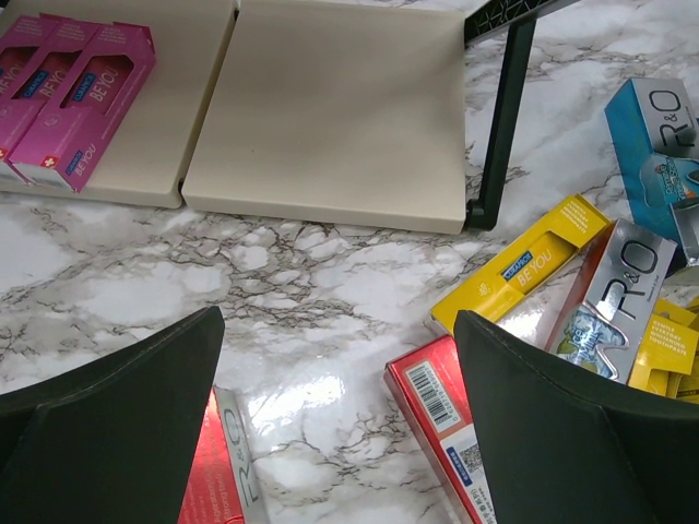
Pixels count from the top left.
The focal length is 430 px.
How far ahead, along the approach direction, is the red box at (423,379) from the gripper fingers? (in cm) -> 4.2
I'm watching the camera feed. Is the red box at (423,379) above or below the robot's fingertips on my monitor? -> below
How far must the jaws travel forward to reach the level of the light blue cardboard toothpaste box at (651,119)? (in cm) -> 25.1
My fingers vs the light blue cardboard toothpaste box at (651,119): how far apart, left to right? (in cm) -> right 26.5
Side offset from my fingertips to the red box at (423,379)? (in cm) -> right 5.3
